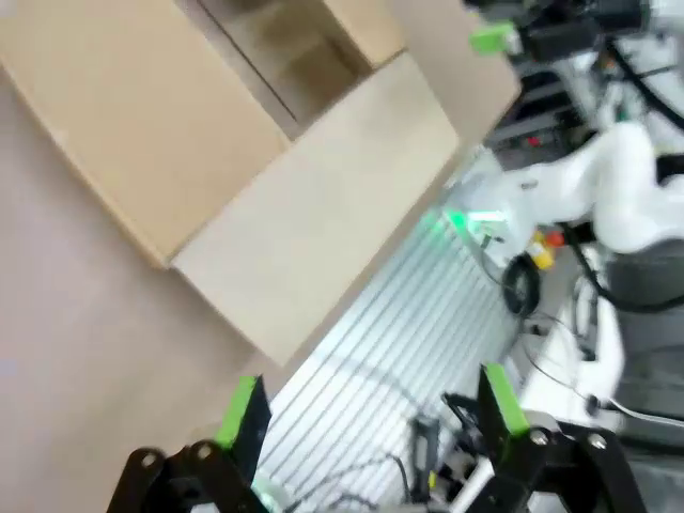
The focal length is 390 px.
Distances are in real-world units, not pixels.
| Euclidean distance the spot at pixel [625, 140] to the spot at pixel [53, 124] | 786 mm. |
| dist the spot at pixel [89, 197] to the spot at pixel [266, 100] | 222 mm. |
| more distant: the spot at pixel [266, 187] or the spot at pixel [266, 100] | The spot at pixel [266, 100]. |
| distance from camera to the spot at pixel [236, 382] | 391 mm. |
| camera range to the spot at pixel [89, 197] | 313 mm. |
